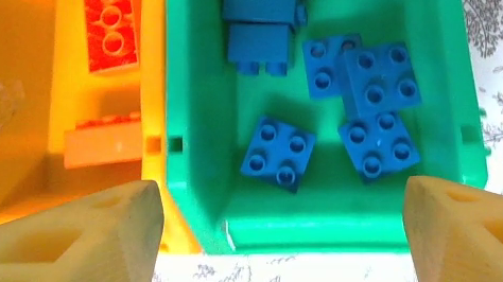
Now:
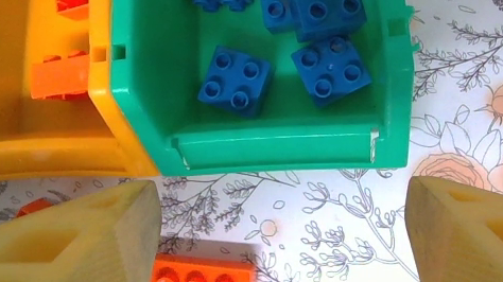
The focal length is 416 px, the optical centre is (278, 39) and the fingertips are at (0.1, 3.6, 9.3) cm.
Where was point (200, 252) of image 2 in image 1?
out of view
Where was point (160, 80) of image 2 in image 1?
[210, 162]
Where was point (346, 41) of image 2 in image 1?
[396, 118]
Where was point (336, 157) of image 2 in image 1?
[389, 244]
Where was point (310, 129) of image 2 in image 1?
[362, 216]
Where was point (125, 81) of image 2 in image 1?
[182, 175]
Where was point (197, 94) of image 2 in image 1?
[240, 166]
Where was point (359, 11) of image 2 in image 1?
[415, 94]
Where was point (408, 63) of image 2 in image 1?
[483, 171]
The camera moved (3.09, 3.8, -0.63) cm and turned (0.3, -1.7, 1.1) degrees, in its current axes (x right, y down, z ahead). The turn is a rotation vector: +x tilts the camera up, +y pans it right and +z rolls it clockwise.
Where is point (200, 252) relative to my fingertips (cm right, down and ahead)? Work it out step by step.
Match in image 1: out of view, so can't triangulate
Depth: about 23.0 cm
Right of the camera = (x - centre x) * depth / focal length = (200 - 278) * 23.0 / 416 = -4.3 cm
Down from the camera = (y - centre y) * depth / focal length = (252 - 39) * 23.0 / 416 = 11.8 cm
Offset = (right, down, depth) - fingertips = (-4.3, 11.8, 23.0) - (0.1, 3.6, 9.3) = (-4.4, 8.2, 13.7) cm
Between the fingers? no
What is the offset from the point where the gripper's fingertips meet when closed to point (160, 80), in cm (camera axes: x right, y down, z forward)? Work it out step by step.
Match in image 1: (210, 162)
Lens distortion: small
With the camera's turn undone = (210, 162) rotated by (-0.3, 1.7, -1.1) degrees = (225, 165)
Parallax in y = 165 - 80 = 85 px
Pixels from centre = 165 - 39 = 126 px
Depth = (focal length * move down - pixels from centre * move ahead) / parallax = (416 * 3.8 - 126 * (-0.63)) / 85 = (1580.8 - (-79.38)) / 85 = 1660.18 / 85 = 19.5 cm
Right of the camera = (x - centre x) * depth / focal length = (160 - 278) * 19.5 / 416 = -5.5 cm
Down from the camera = (y - centre y) * depth / focal length = (80 - 39) * 19.5 / 416 = 1.9 cm
Offset = (right, down, depth) - fingertips = (-5.5, 1.9, 19.5) - (0.1, 3.6, 9.3) = (-5.6, -1.7, 10.2) cm
Between the fingers? no
